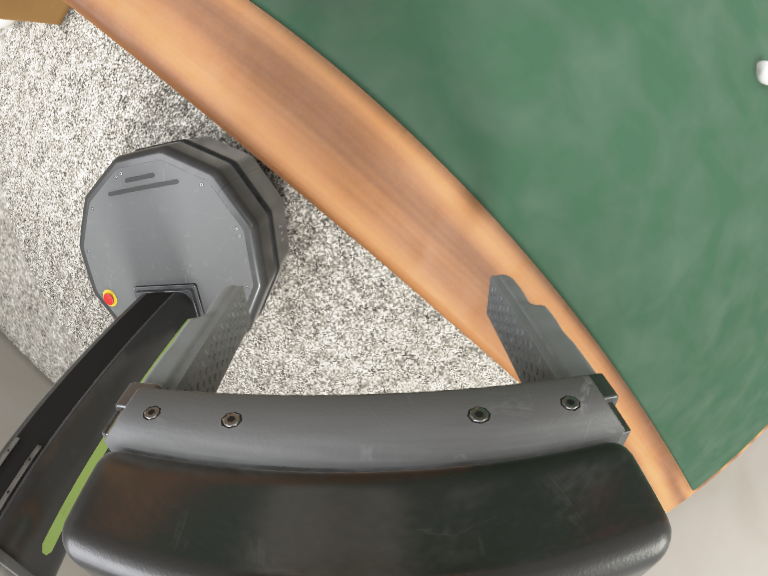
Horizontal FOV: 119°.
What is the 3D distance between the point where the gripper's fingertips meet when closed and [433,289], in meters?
0.063

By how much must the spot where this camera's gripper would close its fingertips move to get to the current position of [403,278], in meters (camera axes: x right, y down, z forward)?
(0.019, -0.011, 0.051)

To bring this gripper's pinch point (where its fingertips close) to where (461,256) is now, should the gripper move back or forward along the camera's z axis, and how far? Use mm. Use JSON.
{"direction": "forward", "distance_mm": 42}

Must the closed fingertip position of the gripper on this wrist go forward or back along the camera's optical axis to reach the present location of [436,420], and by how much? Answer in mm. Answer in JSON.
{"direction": "back", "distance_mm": 95}

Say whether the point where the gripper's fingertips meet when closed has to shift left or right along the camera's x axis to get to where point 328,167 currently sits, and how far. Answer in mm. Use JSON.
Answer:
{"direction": "left", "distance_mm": 21}

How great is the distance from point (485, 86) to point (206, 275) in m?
0.719

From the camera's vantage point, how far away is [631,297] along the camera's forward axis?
0.211 meters

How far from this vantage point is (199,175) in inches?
24.99

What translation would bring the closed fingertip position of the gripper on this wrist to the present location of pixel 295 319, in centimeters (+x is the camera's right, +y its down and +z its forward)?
(-25.8, 8.9, 91.9)

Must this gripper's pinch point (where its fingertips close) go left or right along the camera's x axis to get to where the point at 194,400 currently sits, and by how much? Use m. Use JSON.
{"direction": "left", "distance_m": 0.035}

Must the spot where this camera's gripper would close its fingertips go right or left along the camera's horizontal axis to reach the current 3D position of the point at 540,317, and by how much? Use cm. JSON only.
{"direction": "right", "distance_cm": 6.4}

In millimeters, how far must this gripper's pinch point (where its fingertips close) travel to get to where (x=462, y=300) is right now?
78

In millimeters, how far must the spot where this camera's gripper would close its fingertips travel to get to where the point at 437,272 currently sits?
62

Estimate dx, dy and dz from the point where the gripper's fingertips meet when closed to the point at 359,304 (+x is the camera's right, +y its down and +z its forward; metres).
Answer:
(-0.063, 0.042, 0.899)

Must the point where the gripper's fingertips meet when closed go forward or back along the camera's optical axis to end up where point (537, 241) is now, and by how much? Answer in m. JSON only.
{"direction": "forward", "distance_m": 0.030}

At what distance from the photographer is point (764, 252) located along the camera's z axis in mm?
196

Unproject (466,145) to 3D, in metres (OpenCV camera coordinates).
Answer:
(0.041, -0.071, 0.170)

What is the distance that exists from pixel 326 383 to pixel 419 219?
108.2 centimetres

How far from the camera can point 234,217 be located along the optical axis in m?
0.676

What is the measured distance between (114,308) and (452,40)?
95.8 cm
